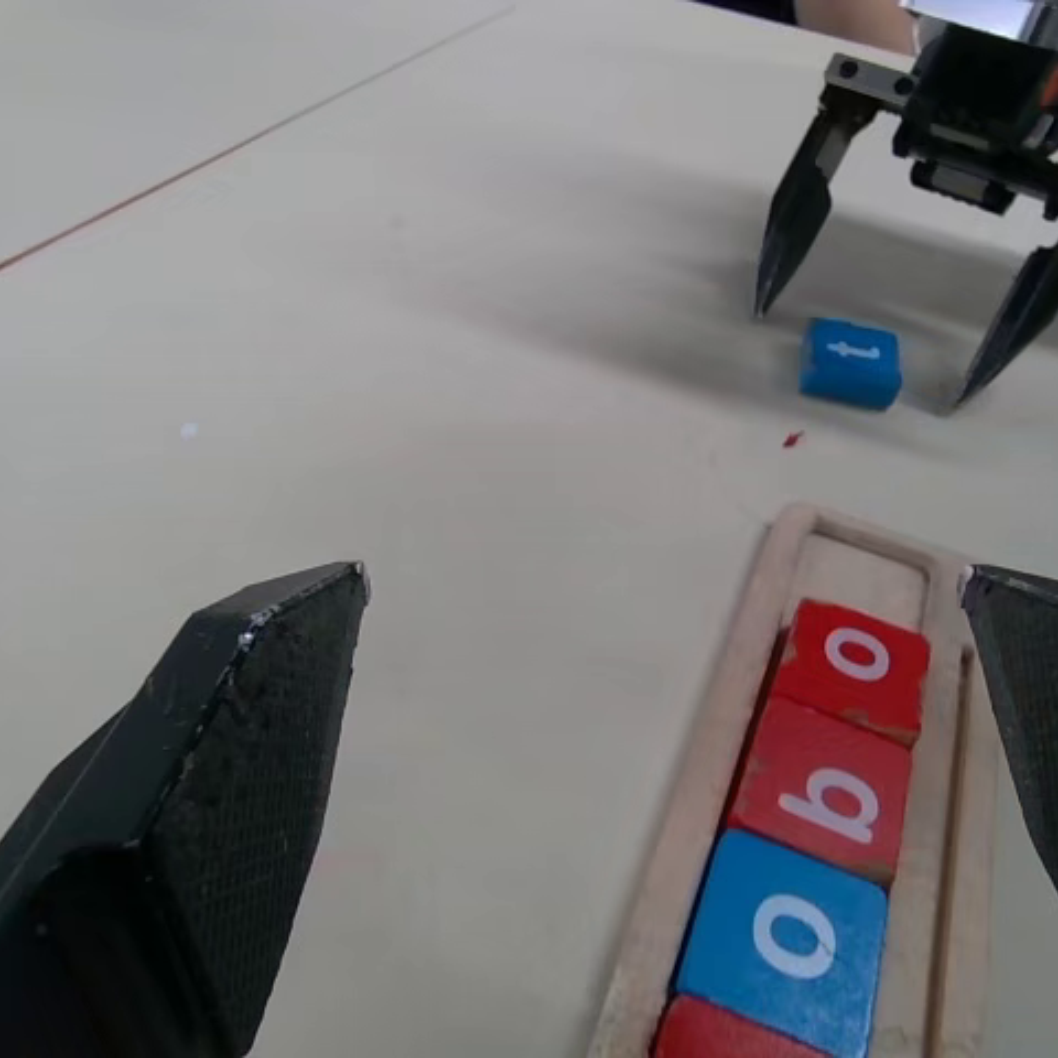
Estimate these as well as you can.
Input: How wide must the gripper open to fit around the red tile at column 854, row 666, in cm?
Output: Approx. 3.0 cm.
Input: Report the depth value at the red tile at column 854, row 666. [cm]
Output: Approx. 19.3 cm.
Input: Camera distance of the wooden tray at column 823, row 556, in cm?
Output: Approx. 22.7 cm.
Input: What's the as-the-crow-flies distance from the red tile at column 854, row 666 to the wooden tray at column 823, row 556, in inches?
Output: Approx. 1.6 in.
